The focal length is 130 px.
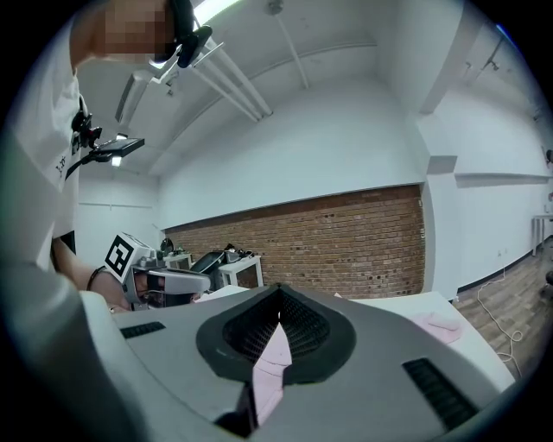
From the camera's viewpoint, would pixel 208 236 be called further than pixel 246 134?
Yes

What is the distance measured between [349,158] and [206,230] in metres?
2.549

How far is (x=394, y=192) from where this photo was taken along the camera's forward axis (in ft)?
3.726

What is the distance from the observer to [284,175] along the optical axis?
152.6 centimetres

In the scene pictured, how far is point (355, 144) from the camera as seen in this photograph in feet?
3.875

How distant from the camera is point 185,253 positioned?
8.255ft

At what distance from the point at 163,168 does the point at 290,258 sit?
4147mm

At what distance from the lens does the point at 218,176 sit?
6.524 feet

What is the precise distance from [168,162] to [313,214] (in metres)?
3.826

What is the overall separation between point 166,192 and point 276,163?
11.016 feet

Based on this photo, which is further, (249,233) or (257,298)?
(249,233)

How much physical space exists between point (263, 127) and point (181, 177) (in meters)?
2.277

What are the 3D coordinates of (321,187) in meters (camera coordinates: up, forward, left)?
(0.396, 1.357, -0.478)

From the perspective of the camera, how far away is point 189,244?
8.542 ft

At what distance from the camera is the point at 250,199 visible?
1.736m

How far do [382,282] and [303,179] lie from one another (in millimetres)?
1519

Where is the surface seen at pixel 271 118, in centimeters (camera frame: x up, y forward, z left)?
(152.0, 157.9, 9.2)

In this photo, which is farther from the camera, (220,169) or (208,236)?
(208,236)

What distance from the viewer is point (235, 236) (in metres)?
2.017

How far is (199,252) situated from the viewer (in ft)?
8.037

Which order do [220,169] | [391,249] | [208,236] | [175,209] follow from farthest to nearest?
[175,209] → [208,236] → [220,169] → [391,249]

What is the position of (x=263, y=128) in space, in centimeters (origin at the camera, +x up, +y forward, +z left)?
(139.3, 163.8, 21.8)

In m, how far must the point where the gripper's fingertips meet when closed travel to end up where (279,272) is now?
1.718

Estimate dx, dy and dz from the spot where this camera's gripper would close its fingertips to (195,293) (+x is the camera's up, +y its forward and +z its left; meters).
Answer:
(-0.065, 0.079, 0.133)

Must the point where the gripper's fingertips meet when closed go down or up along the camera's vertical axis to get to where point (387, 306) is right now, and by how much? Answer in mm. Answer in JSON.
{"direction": "down", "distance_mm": 285}

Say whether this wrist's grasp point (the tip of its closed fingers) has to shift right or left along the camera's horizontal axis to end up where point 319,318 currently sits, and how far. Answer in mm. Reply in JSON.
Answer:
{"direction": "right", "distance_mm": 29}

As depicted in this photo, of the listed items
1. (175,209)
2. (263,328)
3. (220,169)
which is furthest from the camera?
(175,209)
